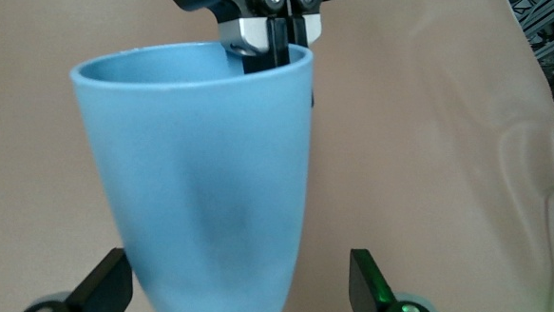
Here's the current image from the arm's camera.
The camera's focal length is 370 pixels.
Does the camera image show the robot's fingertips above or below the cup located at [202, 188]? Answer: below
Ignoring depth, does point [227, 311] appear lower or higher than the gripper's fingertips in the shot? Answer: lower
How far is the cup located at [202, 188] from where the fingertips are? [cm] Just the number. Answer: 6.1
